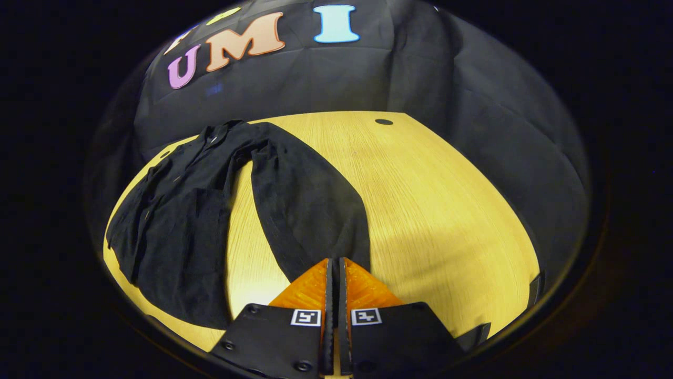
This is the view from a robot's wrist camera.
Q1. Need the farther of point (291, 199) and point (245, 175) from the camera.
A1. Point (245, 175).

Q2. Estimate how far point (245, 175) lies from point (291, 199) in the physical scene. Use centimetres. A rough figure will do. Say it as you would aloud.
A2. Eleven centimetres.

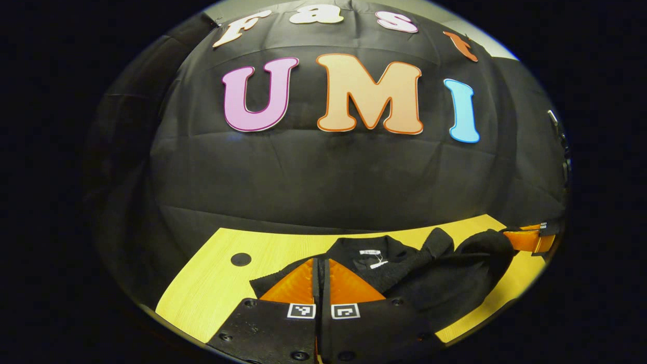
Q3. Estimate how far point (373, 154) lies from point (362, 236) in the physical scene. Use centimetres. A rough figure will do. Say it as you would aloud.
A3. Twenty-seven centimetres.

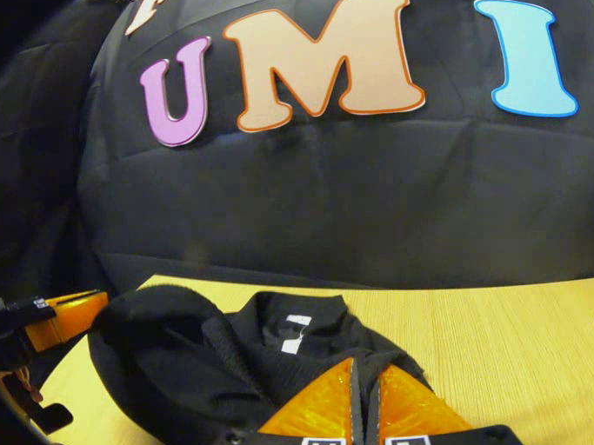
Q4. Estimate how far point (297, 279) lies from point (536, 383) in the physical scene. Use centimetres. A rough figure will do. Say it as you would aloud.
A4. Fifty-two centimetres.

